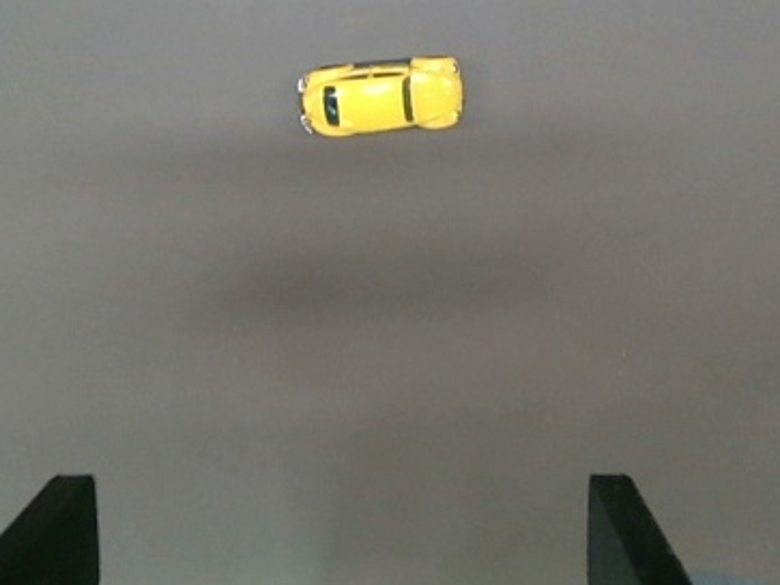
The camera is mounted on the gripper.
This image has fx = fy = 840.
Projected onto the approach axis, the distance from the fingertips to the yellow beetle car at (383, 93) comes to 37.9 cm.
